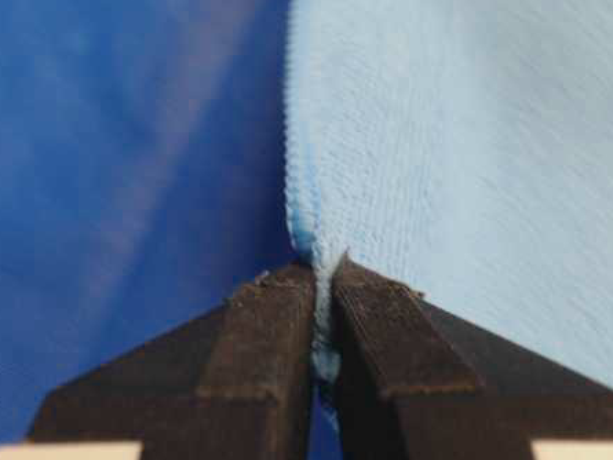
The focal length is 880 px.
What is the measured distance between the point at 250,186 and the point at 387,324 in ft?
0.391

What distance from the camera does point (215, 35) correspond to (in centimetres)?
24.1

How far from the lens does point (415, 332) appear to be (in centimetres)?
10.5

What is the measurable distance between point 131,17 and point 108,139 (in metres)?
0.038

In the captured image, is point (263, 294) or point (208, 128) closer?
point (263, 294)

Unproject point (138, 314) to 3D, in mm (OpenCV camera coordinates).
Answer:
(-41, 21, 211)

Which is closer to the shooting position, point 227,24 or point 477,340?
point 477,340

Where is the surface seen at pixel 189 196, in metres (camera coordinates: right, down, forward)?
(-0.030, -0.009, 0.223)

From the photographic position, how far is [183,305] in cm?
21.2

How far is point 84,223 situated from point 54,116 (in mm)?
32

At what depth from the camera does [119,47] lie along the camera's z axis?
9.39 inches

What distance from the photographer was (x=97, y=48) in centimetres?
23.8

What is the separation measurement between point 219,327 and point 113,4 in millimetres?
162

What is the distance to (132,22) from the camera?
241 millimetres

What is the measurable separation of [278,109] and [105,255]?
0.059m

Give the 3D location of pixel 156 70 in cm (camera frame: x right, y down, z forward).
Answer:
(-4.0, -4.3, 23.6)

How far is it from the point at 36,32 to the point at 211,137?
5.9 cm

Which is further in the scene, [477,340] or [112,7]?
[112,7]

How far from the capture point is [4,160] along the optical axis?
22.6 centimetres

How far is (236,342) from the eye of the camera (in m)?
0.100

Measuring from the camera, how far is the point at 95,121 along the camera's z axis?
230mm
